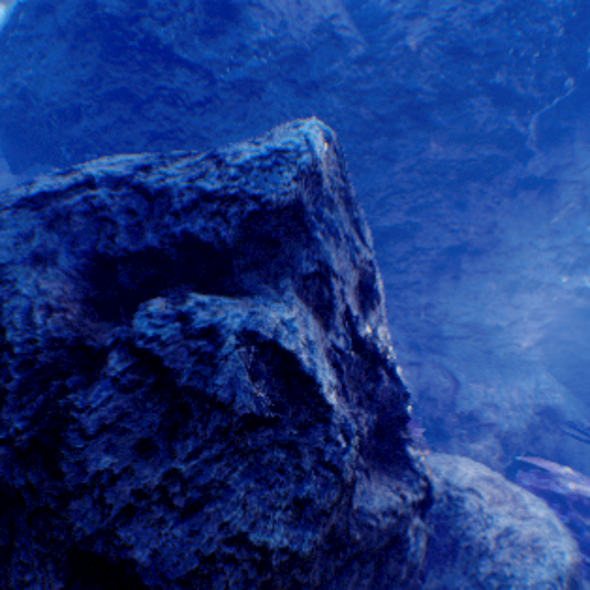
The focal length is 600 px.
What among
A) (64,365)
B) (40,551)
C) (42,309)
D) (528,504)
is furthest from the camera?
(528,504)

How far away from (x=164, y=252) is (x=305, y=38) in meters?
5.34

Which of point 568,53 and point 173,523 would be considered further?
point 568,53

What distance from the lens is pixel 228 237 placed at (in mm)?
2690

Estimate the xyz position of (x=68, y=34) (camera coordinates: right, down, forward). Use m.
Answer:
(-2.50, -2.76, 7.18)

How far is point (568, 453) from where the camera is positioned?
7.80 m

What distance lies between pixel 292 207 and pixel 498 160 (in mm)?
5794

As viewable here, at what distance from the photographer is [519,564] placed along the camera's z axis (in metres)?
4.16

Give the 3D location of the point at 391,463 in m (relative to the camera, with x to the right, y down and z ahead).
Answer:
(0.53, 0.93, 3.18)

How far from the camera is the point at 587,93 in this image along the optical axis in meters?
8.06

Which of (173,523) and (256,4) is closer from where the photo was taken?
(173,523)

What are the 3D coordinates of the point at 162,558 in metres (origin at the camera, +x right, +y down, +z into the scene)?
(-0.45, 0.89, 1.87)

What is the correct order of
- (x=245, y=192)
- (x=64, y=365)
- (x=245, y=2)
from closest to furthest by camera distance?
1. (x=64, y=365)
2. (x=245, y=192)
3. (x=245, y=2)

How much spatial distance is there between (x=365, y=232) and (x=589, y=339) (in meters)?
6.02

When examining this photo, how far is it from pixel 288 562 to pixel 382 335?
1455mm

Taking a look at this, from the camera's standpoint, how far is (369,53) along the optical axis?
7443 millimetres

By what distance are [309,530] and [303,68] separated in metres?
6.20

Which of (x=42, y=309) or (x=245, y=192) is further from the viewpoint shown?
(x=245, y=192)

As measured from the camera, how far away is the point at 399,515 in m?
2.82

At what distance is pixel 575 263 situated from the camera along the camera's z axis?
7.96m

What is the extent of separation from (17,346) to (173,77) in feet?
17.7

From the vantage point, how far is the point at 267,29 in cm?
720

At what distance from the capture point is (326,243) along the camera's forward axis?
286 centimetres
